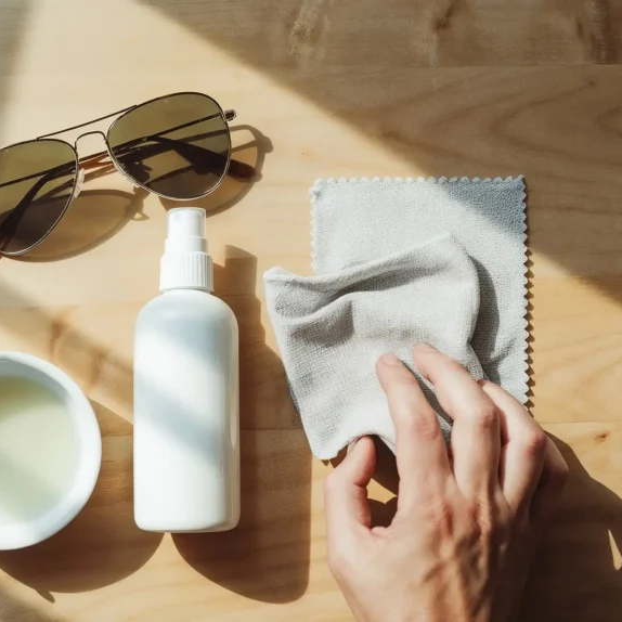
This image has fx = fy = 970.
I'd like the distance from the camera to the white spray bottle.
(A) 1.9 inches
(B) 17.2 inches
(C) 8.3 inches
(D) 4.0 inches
B
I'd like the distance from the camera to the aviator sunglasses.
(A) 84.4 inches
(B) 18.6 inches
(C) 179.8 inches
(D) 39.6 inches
B
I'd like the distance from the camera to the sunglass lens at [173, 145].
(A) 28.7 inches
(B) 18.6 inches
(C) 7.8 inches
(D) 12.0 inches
B
